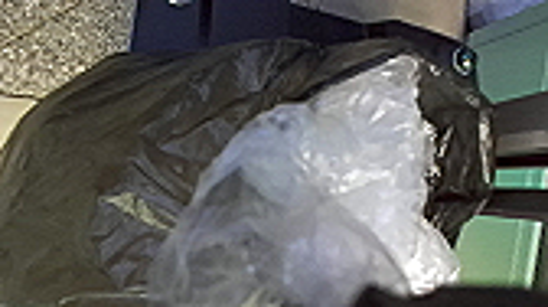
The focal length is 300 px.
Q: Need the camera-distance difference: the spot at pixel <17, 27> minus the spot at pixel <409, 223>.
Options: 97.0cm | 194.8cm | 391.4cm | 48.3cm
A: 48.3cm
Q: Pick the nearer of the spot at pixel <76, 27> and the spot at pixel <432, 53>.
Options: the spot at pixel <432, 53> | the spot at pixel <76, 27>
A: the spot at pixel <432, 53>
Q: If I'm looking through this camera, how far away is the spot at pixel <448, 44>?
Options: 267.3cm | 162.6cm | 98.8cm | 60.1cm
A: 60.1cm
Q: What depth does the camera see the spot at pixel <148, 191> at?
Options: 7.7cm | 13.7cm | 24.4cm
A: 13.7cm
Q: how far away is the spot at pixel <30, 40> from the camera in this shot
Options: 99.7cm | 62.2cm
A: 62.2cm
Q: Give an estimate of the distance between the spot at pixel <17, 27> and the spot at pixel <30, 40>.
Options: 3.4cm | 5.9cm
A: 3.4cm
